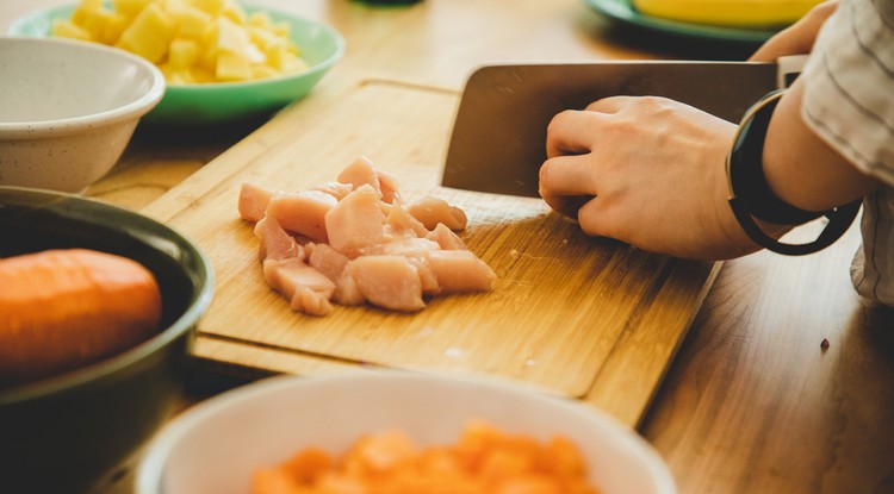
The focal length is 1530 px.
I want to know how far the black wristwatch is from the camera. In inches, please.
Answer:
27.1
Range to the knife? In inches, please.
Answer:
31.9
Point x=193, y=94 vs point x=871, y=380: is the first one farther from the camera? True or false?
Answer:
True.
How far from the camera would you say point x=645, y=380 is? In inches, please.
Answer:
26.5
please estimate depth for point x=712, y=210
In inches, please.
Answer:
28.0
